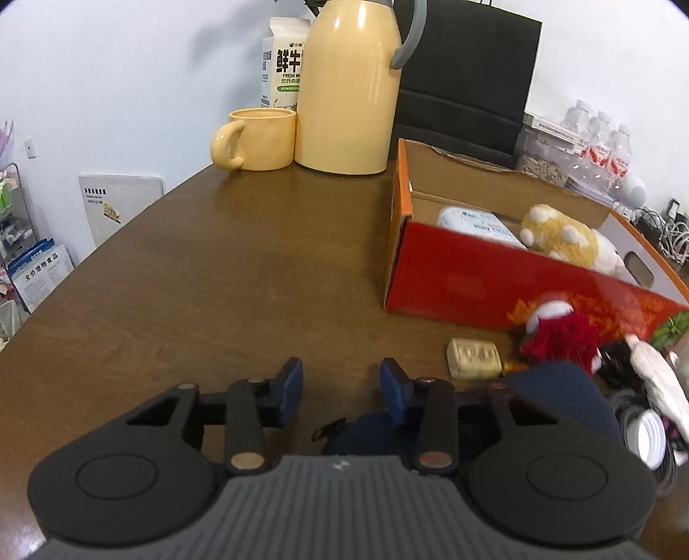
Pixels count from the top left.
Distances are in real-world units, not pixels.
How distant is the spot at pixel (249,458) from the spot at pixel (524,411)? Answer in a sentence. Taking depth into account, the spot at pixel (524,411) and the spot at pixel (249,458) are 3.0 inches apart.
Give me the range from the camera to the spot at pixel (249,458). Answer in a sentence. From where the picture was taken, the spot at pixel (249,458) is about 2.4 inches away.
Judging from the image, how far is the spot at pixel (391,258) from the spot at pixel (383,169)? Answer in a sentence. A string stretched from the spot at pixel (391,258) to the spot at pixel (383,169) would measure 11.4 inches.
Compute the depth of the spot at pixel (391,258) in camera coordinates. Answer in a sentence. Measured from the camera, the spot at pixel (391,258) is 8.1 inches away.
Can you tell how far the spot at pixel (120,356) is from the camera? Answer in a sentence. From the viewpoint of this photo, the spot at pixel (120,356) is 6.4 inches away.
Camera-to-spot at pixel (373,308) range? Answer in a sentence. Seen from the camera, the spot at pixel (373,308) lies at a depth of 8.8 inches.
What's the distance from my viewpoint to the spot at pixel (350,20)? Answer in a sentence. The scene depth at the spot at pixel (350,20) is 11.8 inches.
